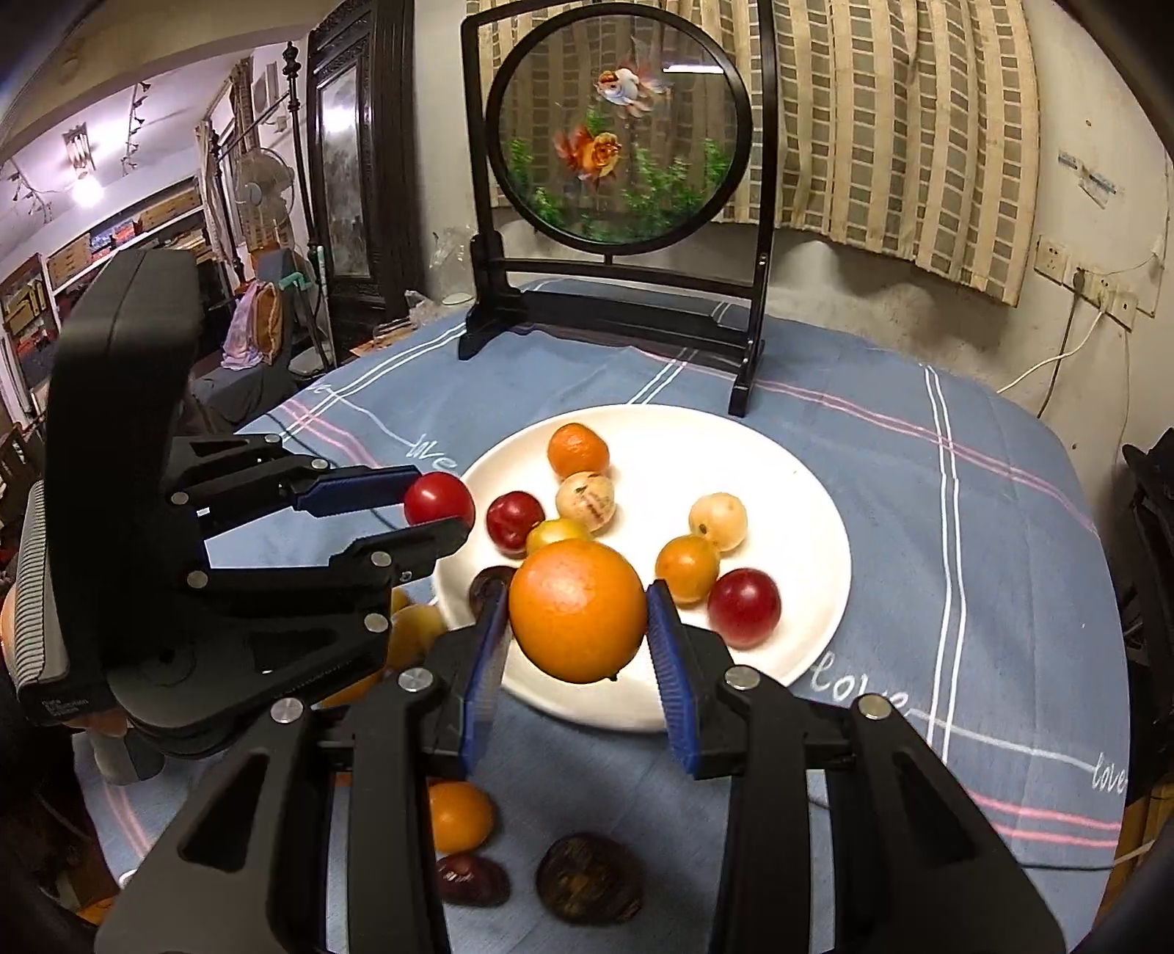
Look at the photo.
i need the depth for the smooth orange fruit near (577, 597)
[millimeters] 102 mm.
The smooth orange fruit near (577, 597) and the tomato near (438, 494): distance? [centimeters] 9.8 cm.
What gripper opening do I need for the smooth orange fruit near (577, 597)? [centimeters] 3.3 cm.
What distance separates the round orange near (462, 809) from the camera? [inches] 5.8 in.
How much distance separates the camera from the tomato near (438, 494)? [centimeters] 17.9 cm.
